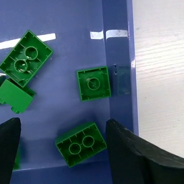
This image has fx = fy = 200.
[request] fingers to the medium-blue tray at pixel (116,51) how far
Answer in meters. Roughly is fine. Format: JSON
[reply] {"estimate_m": 0.08}
